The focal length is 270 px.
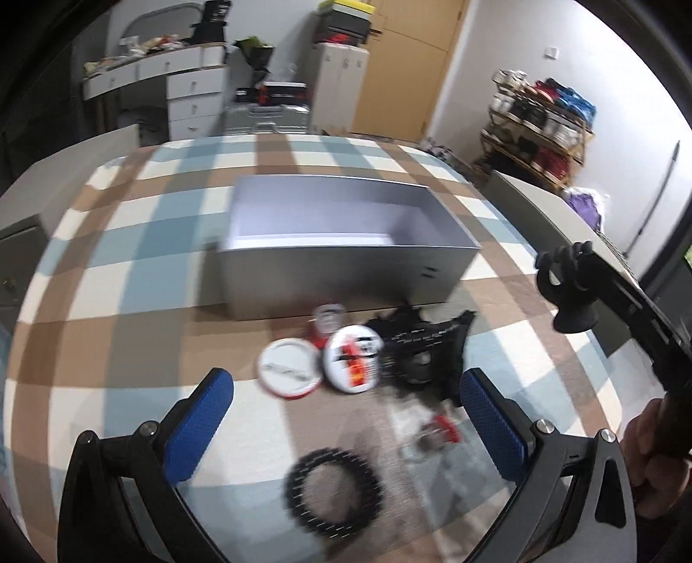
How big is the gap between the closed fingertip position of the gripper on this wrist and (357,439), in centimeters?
5.3

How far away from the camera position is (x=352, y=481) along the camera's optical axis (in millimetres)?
126

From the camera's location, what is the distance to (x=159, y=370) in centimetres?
14.0

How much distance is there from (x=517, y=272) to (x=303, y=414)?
1.024 feet

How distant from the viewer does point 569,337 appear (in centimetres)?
24.3

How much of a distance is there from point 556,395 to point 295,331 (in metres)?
0.25

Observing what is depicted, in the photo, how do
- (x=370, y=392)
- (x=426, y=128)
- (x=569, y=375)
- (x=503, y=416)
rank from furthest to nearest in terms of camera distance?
1. (x=426, y=128)
2. (x=569, y=375)
3. (x=370, y=392)
4. (x=503, y=416)

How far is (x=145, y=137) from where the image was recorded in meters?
1.13

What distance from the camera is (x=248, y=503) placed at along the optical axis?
0.344 ft

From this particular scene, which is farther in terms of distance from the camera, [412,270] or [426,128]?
[426,128]

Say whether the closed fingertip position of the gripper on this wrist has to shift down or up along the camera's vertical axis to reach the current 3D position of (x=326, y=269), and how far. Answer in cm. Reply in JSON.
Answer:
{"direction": "up", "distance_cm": 5.1}

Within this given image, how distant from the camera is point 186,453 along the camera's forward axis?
6.2 centimetres

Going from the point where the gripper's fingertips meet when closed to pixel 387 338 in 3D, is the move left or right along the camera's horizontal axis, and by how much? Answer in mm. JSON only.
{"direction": "right", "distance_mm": 29}

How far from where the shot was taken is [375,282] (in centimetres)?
18.5

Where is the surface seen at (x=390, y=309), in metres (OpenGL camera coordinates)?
(0.036, -0.010, -0.215)

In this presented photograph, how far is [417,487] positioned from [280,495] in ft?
0.27

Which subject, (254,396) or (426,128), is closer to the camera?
(254,396)

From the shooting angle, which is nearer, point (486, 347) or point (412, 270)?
point (412, 270)

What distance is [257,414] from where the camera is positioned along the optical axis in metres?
0.14

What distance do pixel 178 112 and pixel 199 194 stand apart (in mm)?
1478

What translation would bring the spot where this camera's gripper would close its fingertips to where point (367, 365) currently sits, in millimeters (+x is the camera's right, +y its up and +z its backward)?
(14, -10, -37)

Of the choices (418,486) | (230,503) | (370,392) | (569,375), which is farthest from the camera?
(569,375)

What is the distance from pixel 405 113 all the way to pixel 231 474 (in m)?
2.58

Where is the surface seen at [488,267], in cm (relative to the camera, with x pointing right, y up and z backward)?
(17.2, 3.4, -28.9)

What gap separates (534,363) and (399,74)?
2.38m

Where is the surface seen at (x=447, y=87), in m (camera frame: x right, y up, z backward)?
(0.918, 1.899, -1.737)

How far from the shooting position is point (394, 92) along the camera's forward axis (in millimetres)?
1744
